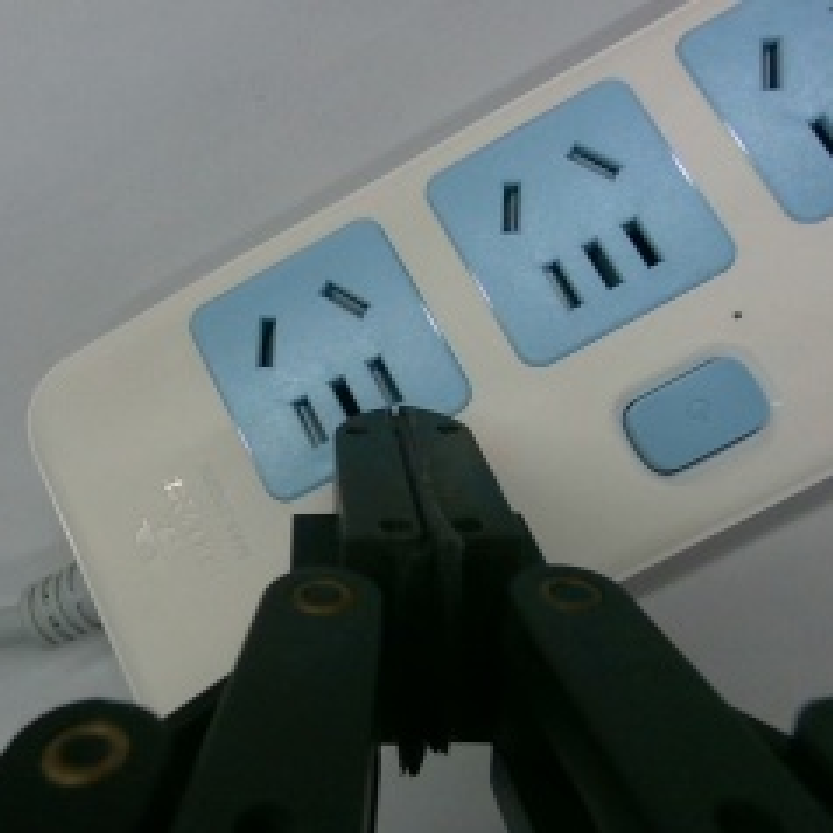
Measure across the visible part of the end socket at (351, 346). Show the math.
Actual span ≈ 3.4 cm
Endpoints: (229, 412), (423, 308)
Span in pixels = sqrt((423 - 229)^2 + (412 - 308)^2) = 220 px
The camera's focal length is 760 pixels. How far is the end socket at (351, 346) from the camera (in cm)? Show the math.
Depth = focal length * actual span / span in pixels = 760 * 3.4 / 220 = 11.7 cm
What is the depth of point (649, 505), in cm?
10.6
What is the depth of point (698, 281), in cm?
10.8
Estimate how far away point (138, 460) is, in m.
0.12
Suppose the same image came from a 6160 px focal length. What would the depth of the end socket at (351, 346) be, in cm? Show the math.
Depth = focal length * actual span / span in pixels = 6160 * 3.4 / 220 = 95.2 cm
